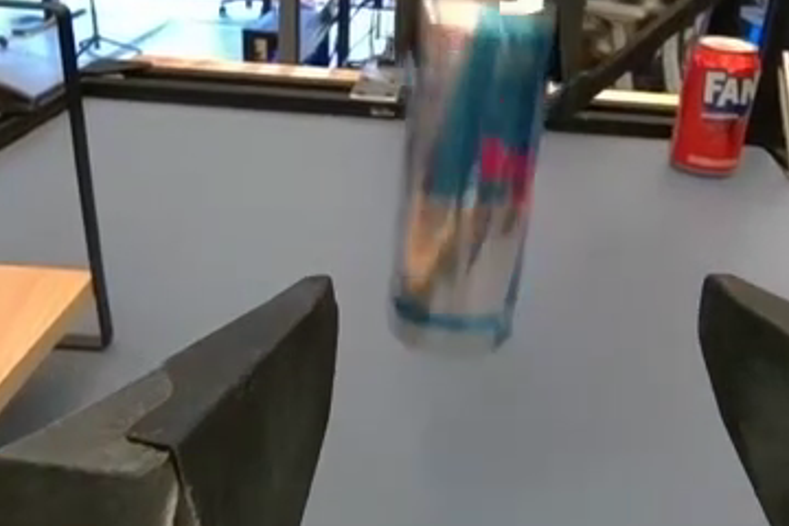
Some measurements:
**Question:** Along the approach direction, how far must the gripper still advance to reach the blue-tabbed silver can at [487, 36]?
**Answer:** ~162 mm

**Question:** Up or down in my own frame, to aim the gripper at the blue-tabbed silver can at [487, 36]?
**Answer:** up

